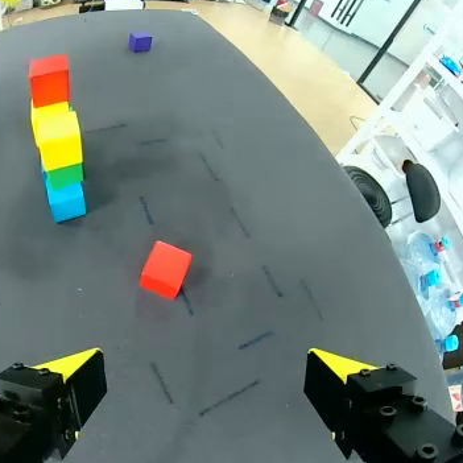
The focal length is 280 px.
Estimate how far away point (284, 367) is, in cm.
22.6
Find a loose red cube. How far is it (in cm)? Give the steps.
Pixel: (165, 271)
Opposite edges: (145, 261), (185, 278)
Span in pixels = √((185 − 145)² + (278 − 261)²) = 43 px
Actual span ≈ 3.2 cm
Distance from the camera = focal length × actual span / span in pixels = 280 × 3.2 / 43 = 20.8 cm
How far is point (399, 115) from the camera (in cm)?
103.0
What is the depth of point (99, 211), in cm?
23.7
